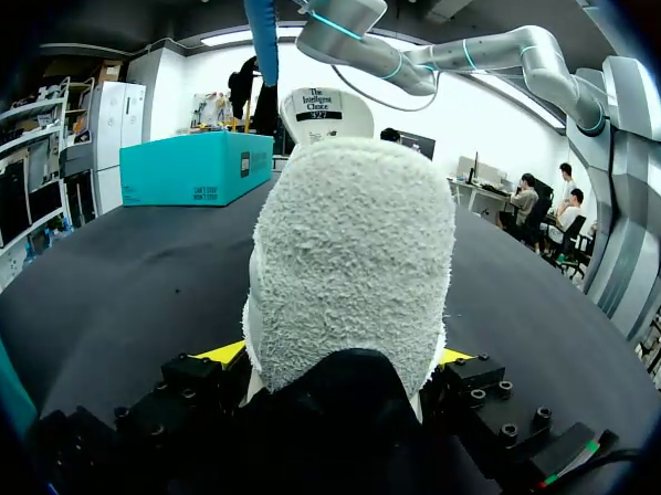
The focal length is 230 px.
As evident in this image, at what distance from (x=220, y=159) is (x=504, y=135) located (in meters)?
4.197

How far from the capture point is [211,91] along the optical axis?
2.539m

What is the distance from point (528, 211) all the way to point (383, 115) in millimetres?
2361

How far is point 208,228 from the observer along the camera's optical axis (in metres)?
0.300

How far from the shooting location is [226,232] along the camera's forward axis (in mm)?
291

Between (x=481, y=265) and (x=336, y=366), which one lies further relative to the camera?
(x=481, y=265)

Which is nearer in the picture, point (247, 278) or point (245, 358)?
point (245, 358)

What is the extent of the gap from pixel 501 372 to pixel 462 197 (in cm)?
325.4

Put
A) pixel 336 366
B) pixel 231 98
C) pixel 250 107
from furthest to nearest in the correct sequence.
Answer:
pixel 250 107 → pixel 231 98 → pixel 336 366

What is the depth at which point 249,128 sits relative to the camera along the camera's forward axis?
216.3 cm

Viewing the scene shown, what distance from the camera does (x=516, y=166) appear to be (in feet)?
9.468

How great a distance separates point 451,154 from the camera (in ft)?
9.501

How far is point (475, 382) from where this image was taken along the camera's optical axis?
0.058 m

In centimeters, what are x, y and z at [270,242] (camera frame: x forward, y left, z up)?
(6.3, 1.7, 0.1)

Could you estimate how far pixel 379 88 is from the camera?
2.562 meters

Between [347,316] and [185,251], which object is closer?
[347,316]

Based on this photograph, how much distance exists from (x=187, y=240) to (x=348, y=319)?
274 millimetres

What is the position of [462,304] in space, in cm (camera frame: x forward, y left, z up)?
(19.4, -12.7, -5.4)

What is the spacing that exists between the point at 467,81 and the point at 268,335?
406.3cm

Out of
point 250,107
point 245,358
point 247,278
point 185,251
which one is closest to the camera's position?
point 245,358

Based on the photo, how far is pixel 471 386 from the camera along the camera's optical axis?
2.27 inches

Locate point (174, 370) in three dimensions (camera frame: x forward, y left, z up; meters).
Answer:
(0.057, 0.053, -0.041)

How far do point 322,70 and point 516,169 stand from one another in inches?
137.05
